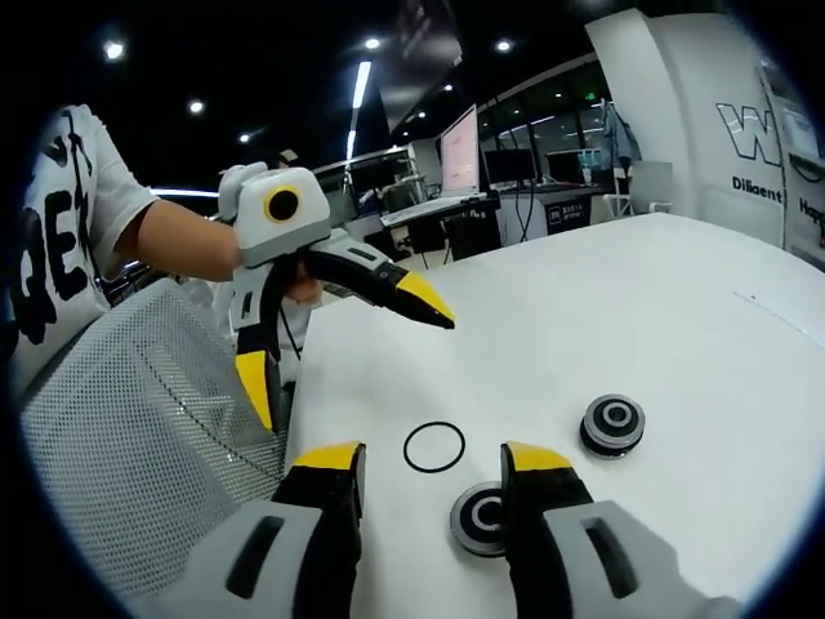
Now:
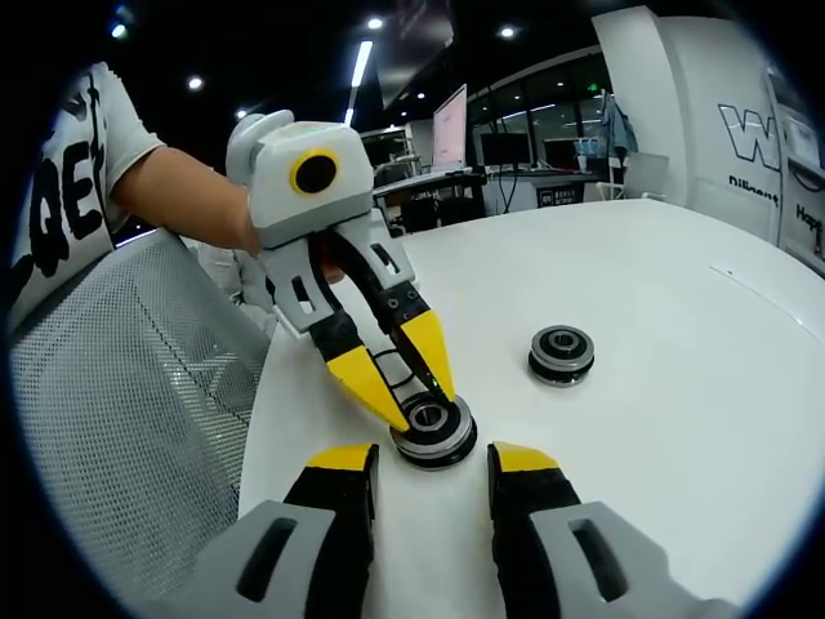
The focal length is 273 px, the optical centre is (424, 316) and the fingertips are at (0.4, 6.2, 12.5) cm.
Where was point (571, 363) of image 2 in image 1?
[624, 440]
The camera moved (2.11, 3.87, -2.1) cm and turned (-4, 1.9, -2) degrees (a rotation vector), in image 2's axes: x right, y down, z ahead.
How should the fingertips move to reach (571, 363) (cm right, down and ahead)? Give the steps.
In image 1: (624, 440)
Lens distortion: too large to triangulate
Depth by eye ≈ 14.1 cm
Right of the camera ≈ 8.5 cm
Down from the camera ≈ 2.7 cm
Offset = (right, down, depth) − fingertips = (8.5, 2.7, 14.1) − (0.4, 6.2, 12.5) = (8.1, -3.5, 1.6) cm
Between the fingers? no
